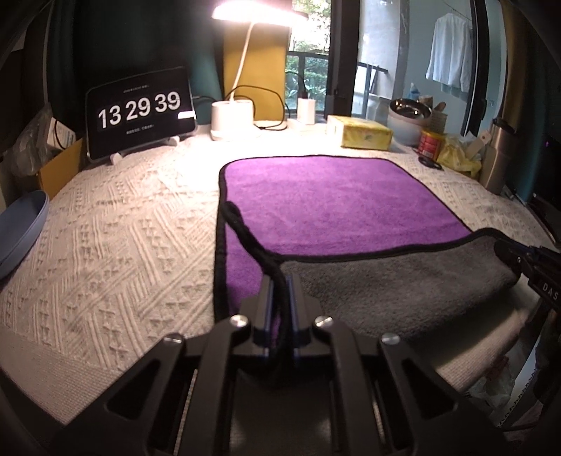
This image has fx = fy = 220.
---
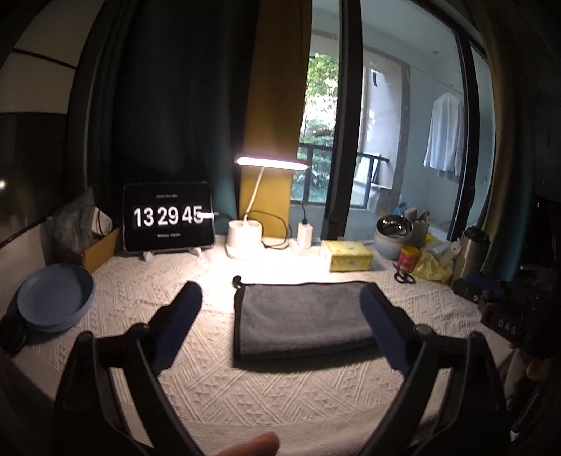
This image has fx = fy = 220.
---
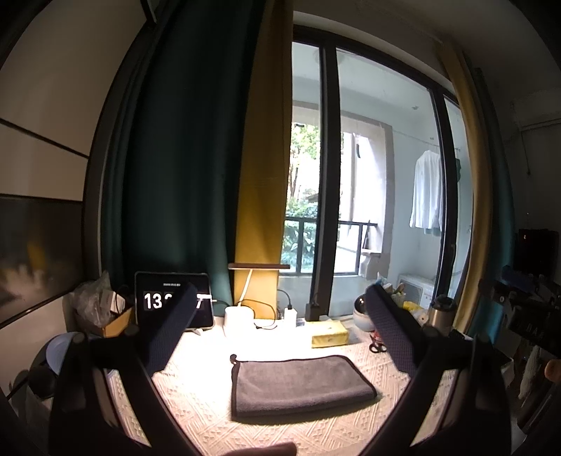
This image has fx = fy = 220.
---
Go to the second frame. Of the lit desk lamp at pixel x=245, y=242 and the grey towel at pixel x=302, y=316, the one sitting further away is the lit desk lamp.
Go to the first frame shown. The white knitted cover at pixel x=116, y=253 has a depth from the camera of 15.7cm.
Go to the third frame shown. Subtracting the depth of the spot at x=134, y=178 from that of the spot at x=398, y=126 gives 94.9cm.
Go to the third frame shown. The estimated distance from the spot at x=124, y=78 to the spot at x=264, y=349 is 99.7cm.
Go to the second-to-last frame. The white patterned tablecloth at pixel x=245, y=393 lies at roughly 20.2cm from the camera.
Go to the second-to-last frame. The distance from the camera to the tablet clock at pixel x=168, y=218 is 50.6cm.
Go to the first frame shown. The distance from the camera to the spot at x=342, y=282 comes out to 13.7cm.
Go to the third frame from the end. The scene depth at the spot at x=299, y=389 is 9.0cm.
